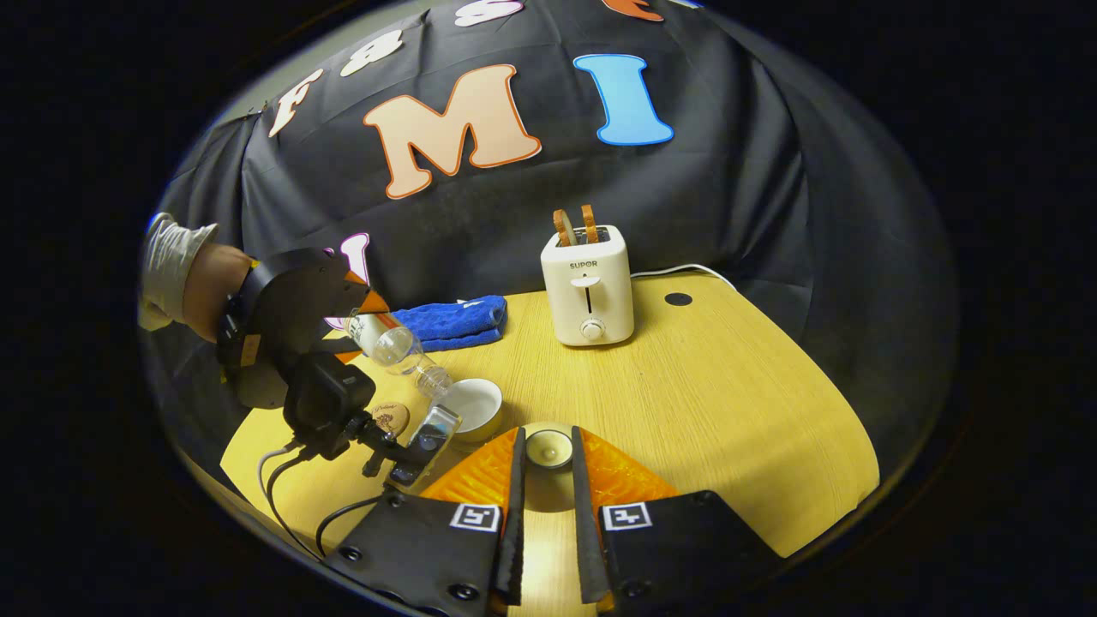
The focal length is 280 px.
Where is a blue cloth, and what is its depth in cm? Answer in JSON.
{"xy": [451, 326], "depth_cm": 50.5}
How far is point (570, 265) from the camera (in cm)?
35.3
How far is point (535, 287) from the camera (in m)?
0.67
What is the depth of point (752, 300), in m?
0.53
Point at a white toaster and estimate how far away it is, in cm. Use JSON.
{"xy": [588, 284], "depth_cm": 34.4}
